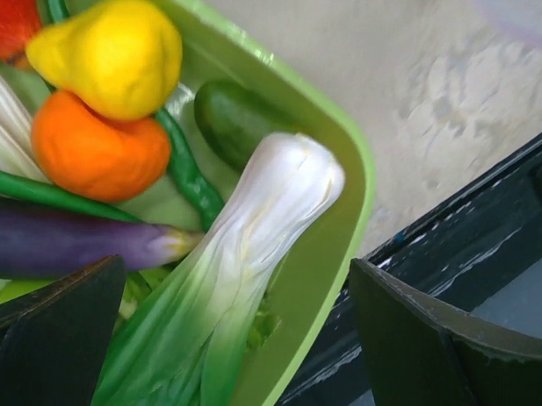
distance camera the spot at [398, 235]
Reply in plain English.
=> The depth is 15.3 in.
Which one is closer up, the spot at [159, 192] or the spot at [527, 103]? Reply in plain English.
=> The closer one is the spot at [159, 192].
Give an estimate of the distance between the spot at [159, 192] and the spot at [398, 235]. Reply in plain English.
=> I'd say 9.4 in.
